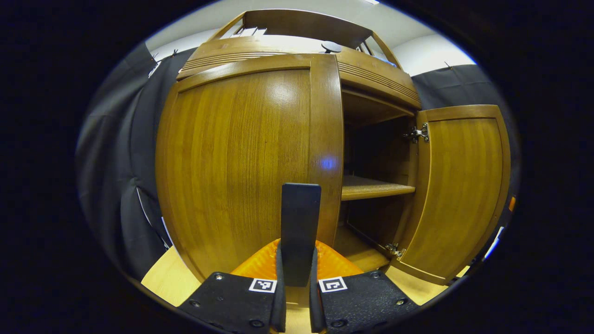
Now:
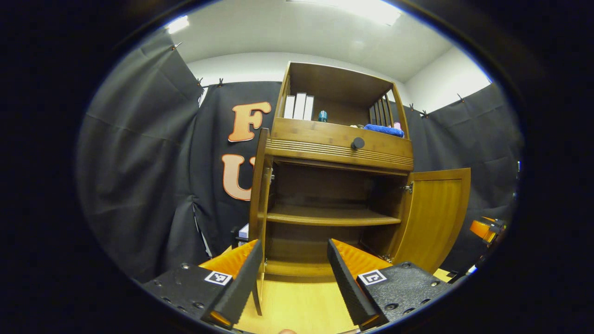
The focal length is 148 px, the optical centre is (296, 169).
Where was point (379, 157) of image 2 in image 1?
[371, 78]
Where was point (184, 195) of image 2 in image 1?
[127, 178]
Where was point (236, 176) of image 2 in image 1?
hidden
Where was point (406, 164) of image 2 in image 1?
[411, 98]
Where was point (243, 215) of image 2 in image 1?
hidden
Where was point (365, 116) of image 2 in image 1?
hidden
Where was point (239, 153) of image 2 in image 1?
hidden
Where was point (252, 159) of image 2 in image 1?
hidden
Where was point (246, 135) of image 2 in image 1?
hidden
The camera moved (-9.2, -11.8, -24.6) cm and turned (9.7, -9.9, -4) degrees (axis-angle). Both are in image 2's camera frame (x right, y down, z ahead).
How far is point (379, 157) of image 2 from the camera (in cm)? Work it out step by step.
Same point in image 1: (371, 78)
Lens distortion: too large to triangulate
Estimated depth ≈ 46.9 cm
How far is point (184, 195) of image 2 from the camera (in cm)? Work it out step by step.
Same point in image 1: (127, 178)
Lens distortion: too large to triangulate
Estimated depth ≈ 74.5 cm
